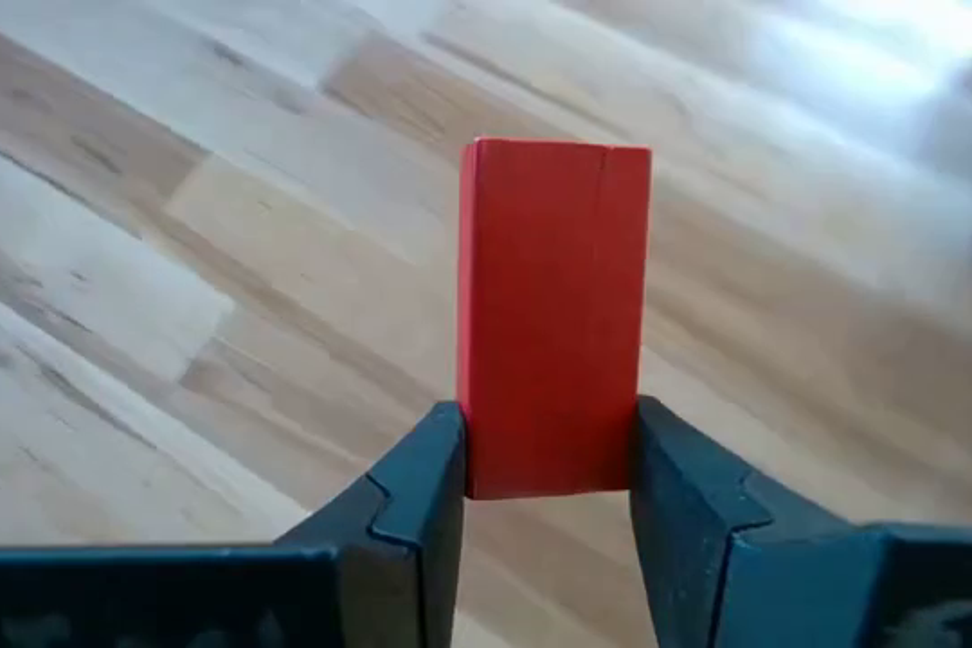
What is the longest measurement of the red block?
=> Roughly 0.058 m.
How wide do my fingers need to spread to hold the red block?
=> Roughly 0.030 m.
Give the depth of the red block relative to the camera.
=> Roughly 0.096 m.
